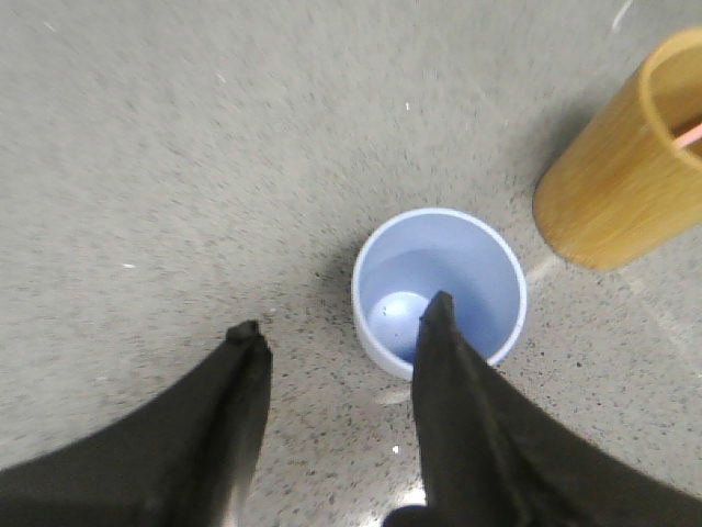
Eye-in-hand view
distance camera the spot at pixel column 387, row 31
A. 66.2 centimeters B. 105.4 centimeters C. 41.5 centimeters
C
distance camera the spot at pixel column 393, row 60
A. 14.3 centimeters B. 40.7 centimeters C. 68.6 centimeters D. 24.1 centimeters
B
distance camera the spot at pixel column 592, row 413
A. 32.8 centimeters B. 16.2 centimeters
A
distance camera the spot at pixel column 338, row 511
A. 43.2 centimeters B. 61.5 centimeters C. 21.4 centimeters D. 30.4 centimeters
D
